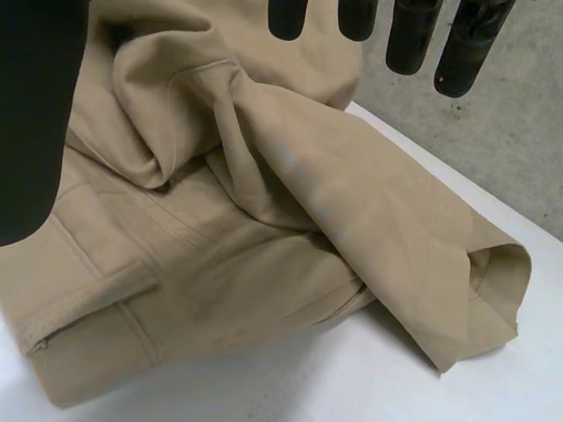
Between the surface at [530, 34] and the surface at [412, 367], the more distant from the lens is the surface at [530, 34].
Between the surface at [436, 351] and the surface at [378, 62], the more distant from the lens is the surface at [378, 62].
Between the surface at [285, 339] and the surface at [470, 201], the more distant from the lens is the surface at [470, 201].
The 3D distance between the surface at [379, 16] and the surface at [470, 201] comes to 307 mm.
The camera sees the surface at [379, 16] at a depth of 652 mm.
